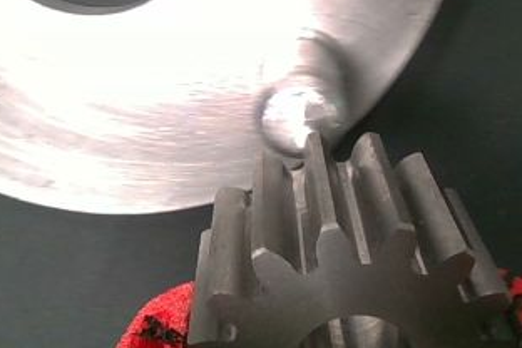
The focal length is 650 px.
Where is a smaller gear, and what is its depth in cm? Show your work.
Position in the image: (352, 300)
Edges: (194, 302), (509, 302)
Apparent size = 509 - 194 = 315 px
Physical size ~ 3.9 cm
Distance = focal length * physical size / apparent size = 650 * 3.9 / 315 = 8.0 cm
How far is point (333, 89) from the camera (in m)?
0.12
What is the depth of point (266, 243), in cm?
7.5
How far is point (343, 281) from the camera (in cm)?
7.6
